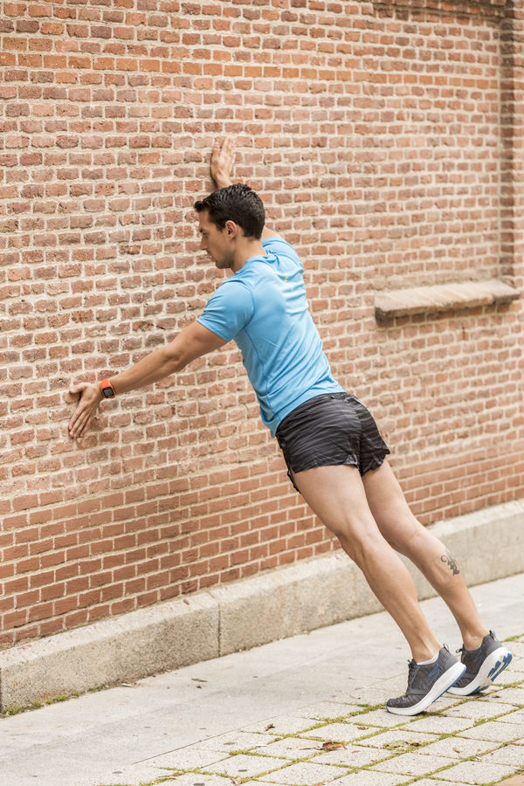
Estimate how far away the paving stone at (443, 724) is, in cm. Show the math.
Edge pixels: (406, 724), (470, 727)
Physical size ≈ 26.4 cm
Size in pixels = √((470 - 406)² + (727 - 724)²) = 64 px
Focal length ≈ 2220 px
Depth = focal length · physical size / size in pixels = 2220 · 26.4 / 64 = 915.8 cm
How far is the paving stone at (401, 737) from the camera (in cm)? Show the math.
Edge pixels: (355, 741), (437, 736)
Physical size ≈ 32.6 cm
Size in pixels = √((437 - 355)² + (741 - 736)²) = 82 px
Depth = focal length · physical size / size in pixels = 2220 · 32.6 / 82 = 882.6 cm
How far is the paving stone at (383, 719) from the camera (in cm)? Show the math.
Edge pixels: (347, 719), (411, 716)
Physical size ≈ 27.1 cm
Size in pixels = √((411 - 347)² + (719 - 716)²) = 64 px
Depth = focal length · physical size / size in pixels = 2220 · 27.1 / 64 = 940.0 cm
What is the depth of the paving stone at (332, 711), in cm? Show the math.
Edge pixels: (294, 711), (362, 710)
Physical size ≈ 29.5 cm
Size in pixels = √((362 - 294)² + (711 - 710)²) = 68 px
Depth = focal length · physical size / size in pixels = 2220 · 29.5 / 68 = 963.1 cm
